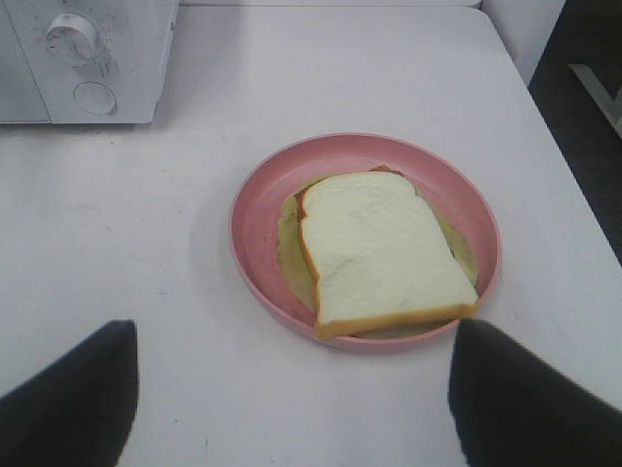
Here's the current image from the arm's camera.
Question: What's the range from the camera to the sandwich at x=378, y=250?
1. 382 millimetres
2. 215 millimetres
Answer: 1

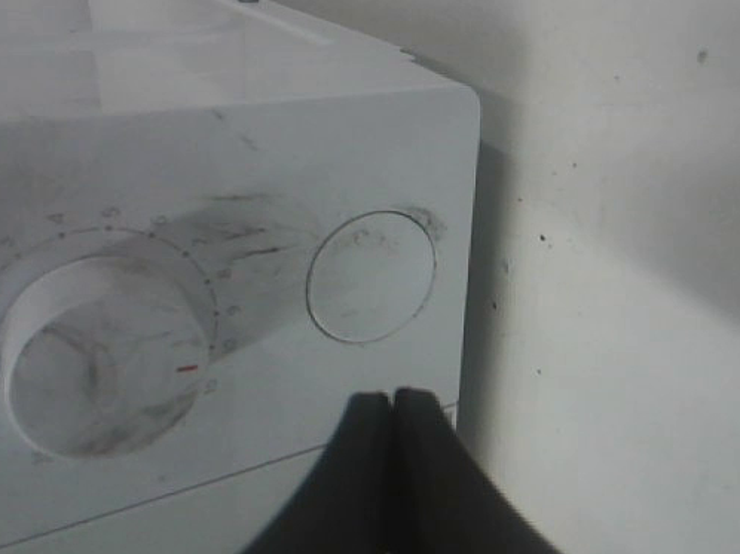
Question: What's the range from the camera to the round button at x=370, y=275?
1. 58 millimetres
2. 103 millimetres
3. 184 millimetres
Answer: 3

